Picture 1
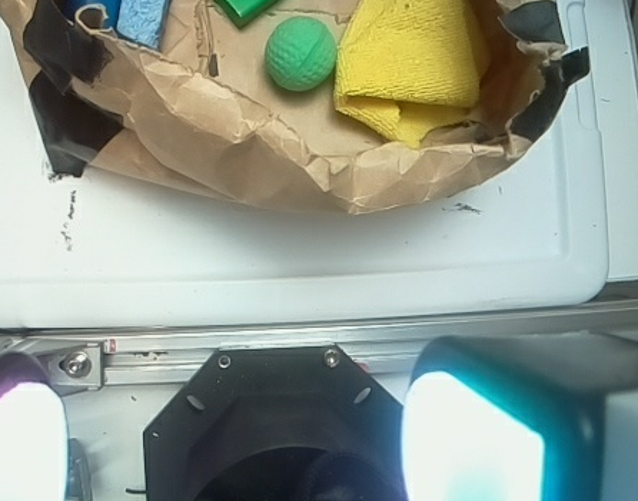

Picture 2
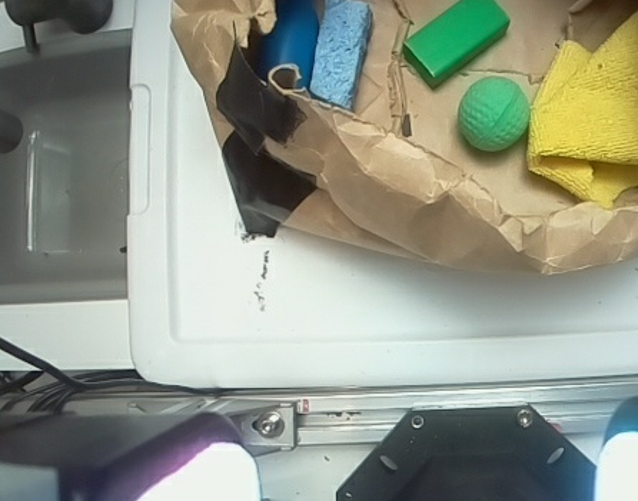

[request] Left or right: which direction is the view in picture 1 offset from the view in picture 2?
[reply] right
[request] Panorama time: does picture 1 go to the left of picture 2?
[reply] no
